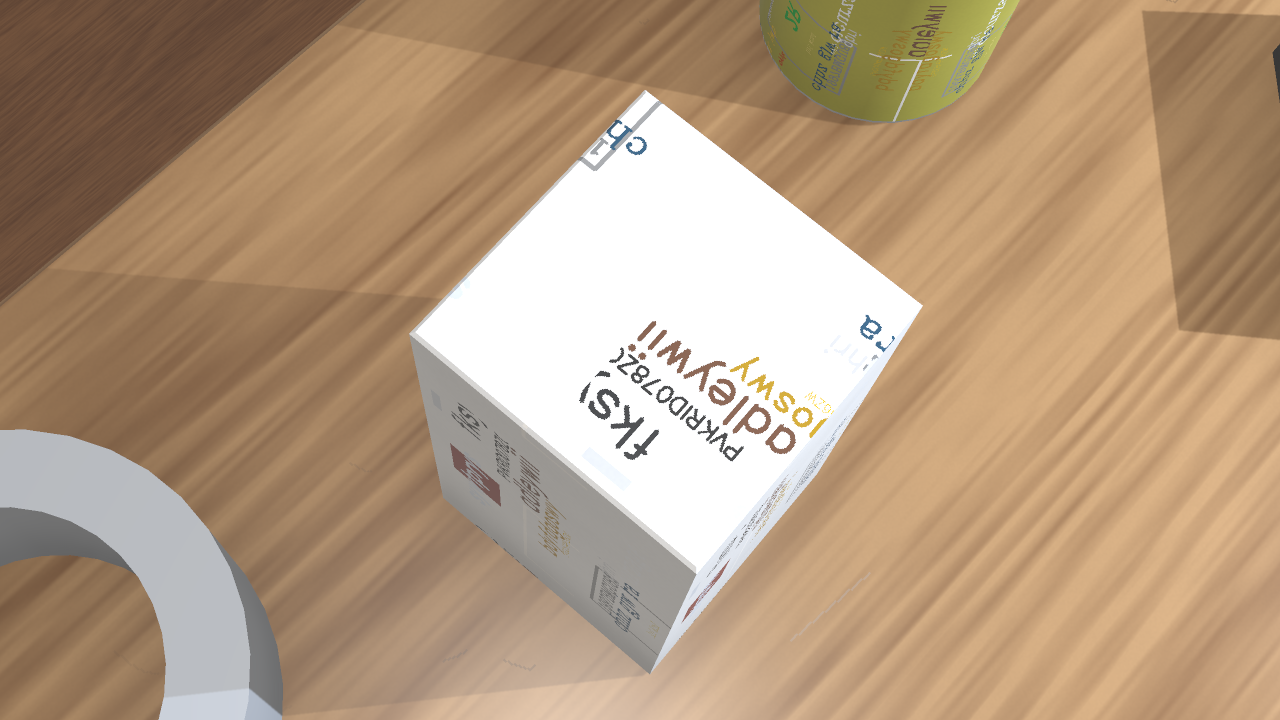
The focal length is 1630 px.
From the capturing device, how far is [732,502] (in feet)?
0.936

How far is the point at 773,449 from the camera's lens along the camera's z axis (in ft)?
0.948

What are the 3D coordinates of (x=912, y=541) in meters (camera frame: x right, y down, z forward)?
(0.069, 0.046, 0.409)

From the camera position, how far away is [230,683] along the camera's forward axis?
0.341m

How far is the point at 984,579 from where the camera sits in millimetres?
407

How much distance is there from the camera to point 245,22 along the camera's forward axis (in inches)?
50.61

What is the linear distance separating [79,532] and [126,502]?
0.018 meters

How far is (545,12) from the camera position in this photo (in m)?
0.453

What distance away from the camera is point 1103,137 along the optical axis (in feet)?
1.479

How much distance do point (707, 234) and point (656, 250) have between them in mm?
10

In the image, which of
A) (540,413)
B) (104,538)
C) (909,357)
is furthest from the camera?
(909,357)

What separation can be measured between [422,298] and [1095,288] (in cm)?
17.9

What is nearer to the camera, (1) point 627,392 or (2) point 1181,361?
(1) point 627,392

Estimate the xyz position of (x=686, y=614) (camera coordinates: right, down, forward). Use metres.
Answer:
(0.010, 0.054, 0.346)

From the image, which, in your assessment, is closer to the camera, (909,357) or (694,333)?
(694,333)

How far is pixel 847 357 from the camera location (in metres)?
0.296

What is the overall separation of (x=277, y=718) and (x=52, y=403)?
0.100 meters
